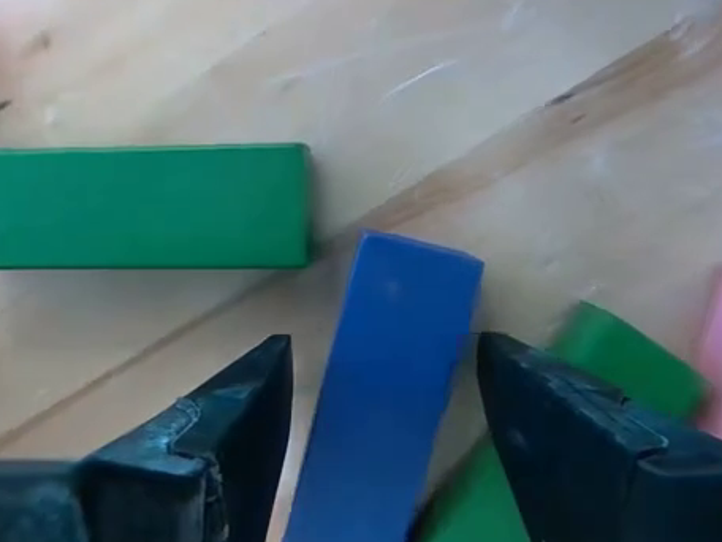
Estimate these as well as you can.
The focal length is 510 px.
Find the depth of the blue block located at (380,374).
9.6 cm
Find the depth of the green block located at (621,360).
9.8 cm
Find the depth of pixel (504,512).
10.6 cm
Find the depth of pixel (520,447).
8.6 cm
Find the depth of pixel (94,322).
11.3 cm
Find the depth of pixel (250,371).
8.4 cm
